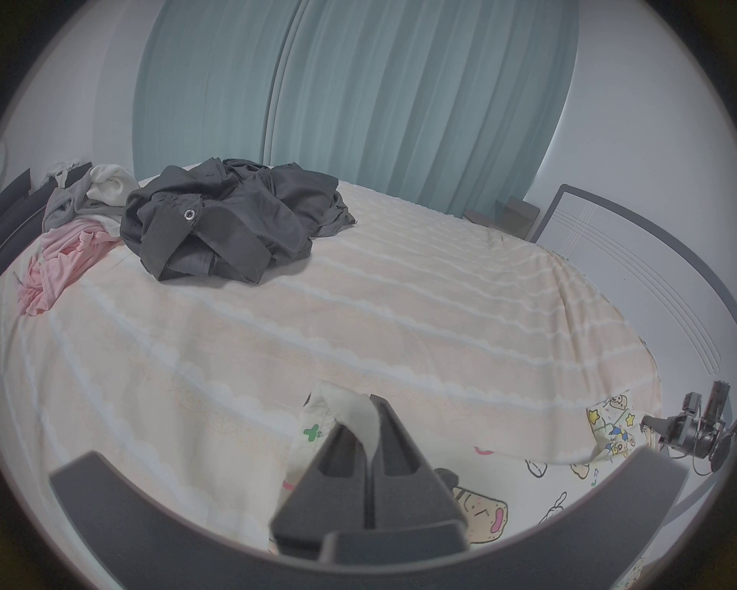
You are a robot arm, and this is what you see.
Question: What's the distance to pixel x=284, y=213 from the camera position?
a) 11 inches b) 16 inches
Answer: a)

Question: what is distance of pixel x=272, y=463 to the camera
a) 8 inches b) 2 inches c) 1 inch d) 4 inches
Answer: d)

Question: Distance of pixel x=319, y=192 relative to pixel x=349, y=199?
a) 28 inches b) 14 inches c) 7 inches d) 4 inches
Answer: b)

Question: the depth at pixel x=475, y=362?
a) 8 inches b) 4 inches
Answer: a)

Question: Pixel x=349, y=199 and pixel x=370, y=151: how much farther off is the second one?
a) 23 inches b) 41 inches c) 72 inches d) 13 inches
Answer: d)

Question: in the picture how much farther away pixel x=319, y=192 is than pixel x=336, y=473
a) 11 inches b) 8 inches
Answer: a)

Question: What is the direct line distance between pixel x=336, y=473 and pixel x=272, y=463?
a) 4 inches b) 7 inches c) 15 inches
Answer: a)

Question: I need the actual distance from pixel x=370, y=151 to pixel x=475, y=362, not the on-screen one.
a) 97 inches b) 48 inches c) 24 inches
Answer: b)

